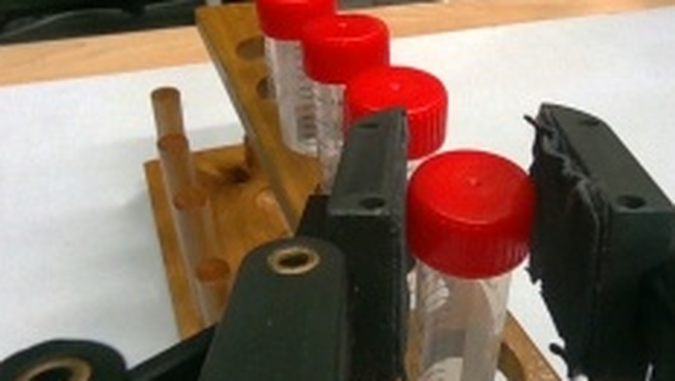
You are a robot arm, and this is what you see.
Compared with pixel (x=7, y=306), pixel (x=606, y=59) is farther from the lens by 6.5 inches.
Compared with pixel (x=589, y=341), pixel (x=635, y=149) is farther from the lens by 10.1 inches.
Compared with pixel (x=402, y=79), pixel (x=504, y=77) is farther from the lens by 11.1 inches.
The scene depth at pixel (x=170, y=318) is 9.8 inches.
Pixel (x=170, y=318) lies at a distance from pixel (x=635, y=149) of about 10.0 inches.
In the real scene, pixel (x=504, y=77) and pixel (x=7, y=306) are separated by 11.6 inches, point to point.
